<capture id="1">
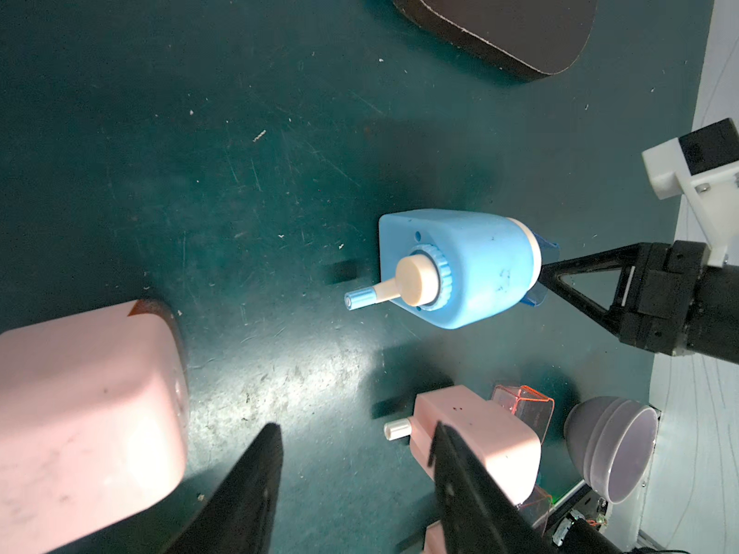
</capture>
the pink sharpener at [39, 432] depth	0.085 m
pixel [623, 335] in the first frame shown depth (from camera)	0.215 m
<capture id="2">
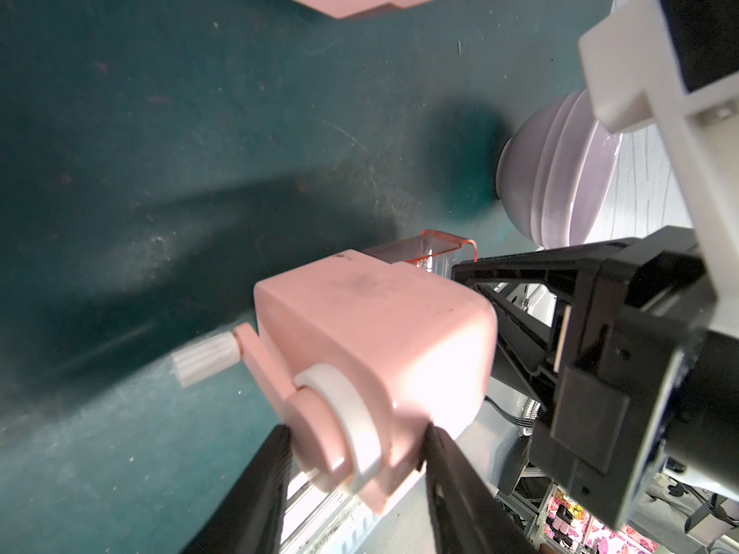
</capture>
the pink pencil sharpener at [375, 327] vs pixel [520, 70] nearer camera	the pink pencil sharpener at [375, 327]
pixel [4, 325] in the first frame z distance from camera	0.130 m
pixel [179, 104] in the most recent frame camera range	0.089 m
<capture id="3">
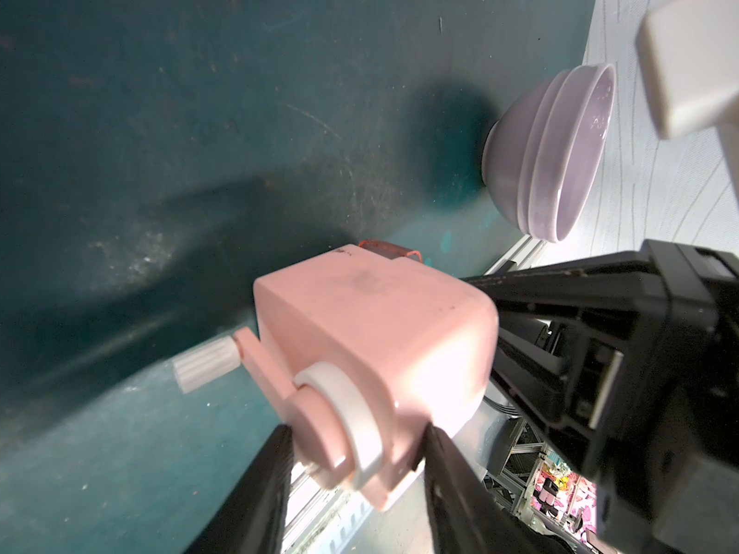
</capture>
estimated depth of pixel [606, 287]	0.108 m
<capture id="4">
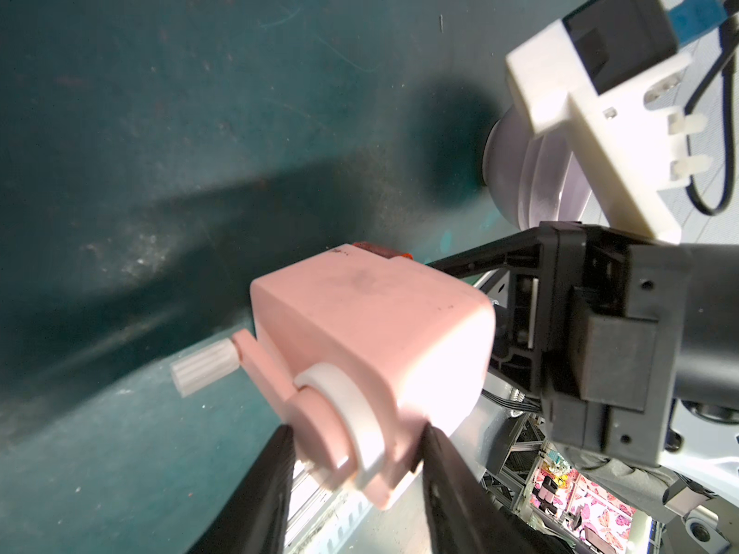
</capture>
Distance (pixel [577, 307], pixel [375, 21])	0.133 m
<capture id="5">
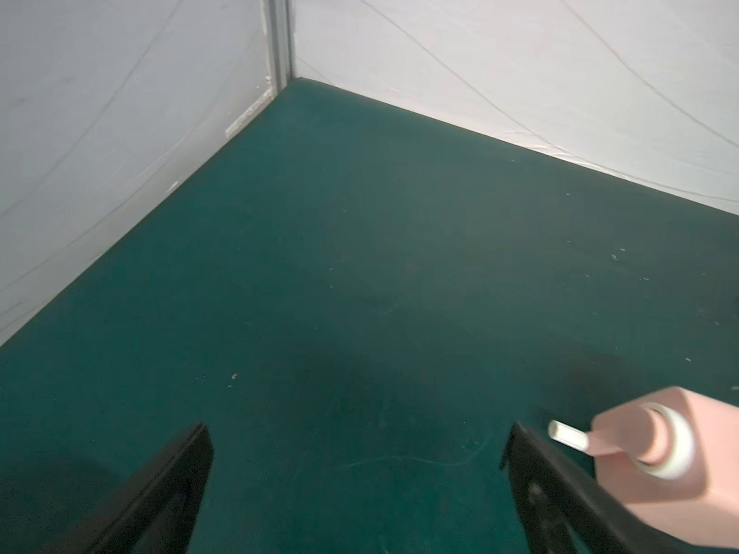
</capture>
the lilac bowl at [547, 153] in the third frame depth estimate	0.202 m
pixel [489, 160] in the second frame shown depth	0.238 m
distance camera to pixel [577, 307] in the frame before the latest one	0.117 m
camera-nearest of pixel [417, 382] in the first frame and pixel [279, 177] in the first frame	pixel [279, 177] in the first frame
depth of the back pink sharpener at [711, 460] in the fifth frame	0.155 m
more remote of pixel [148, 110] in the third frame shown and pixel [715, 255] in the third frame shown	pixel [715, 255] in the third frame shown
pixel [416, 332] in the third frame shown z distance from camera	0.092 m
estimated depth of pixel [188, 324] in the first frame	0.166 m
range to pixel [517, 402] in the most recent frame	0.234 m
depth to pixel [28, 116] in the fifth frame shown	0.218 m
